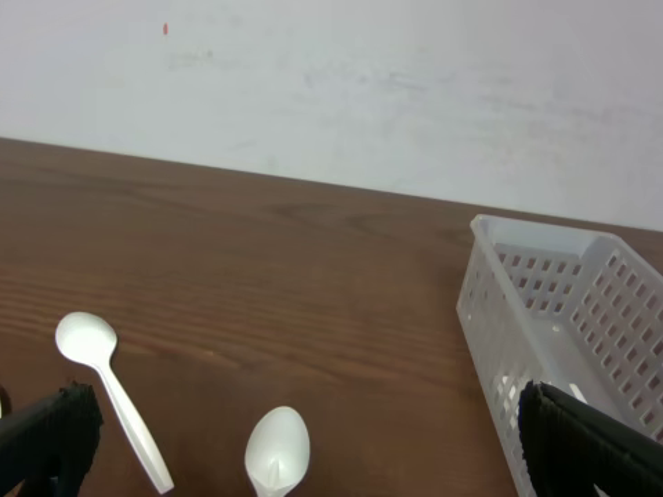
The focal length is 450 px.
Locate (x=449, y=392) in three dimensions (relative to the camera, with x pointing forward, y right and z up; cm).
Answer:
(33.7, 8.7, -10.7)

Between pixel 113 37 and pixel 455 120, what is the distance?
0.429 meters

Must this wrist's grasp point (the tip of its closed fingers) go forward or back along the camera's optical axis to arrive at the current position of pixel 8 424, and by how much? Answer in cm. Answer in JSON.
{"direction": "back", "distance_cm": 2.6}

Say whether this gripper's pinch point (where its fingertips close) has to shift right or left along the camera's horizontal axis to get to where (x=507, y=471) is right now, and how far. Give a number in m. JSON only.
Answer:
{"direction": "right", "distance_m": 0.118}

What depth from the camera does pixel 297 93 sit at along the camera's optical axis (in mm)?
555

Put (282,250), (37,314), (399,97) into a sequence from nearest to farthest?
(37,314)
(282,250)
(399,97)

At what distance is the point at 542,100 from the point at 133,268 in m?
0.506

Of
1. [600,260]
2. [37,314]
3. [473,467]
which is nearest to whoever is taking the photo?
[473,467]

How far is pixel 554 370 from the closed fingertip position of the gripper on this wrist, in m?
0.202

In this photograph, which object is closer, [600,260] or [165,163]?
[600,260]

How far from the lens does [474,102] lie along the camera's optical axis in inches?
22.07

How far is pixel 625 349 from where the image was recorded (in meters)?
0.355

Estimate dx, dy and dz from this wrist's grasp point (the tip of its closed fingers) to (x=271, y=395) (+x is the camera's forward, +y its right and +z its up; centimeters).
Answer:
(21.0, -3.5, -6.7)

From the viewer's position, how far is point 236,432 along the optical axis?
0.276 metres

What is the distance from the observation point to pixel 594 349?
15.23 inches

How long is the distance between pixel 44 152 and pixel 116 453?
0.483 metres

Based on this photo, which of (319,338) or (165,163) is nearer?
(319,338)

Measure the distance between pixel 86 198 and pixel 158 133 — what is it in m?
0.143

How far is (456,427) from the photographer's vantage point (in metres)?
0.311

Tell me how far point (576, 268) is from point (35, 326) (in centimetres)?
44.4

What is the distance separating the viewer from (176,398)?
289 mm

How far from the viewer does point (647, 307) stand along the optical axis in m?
0.342

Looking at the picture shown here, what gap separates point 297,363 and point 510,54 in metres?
0.435

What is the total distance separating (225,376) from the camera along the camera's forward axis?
0.312m

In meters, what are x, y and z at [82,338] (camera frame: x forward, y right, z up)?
(0.312, -0.180, -0.065)

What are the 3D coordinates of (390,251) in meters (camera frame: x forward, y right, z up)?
(0.498, 0.063, -0.004)

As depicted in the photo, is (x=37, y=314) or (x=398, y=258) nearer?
(x=37, y=314)
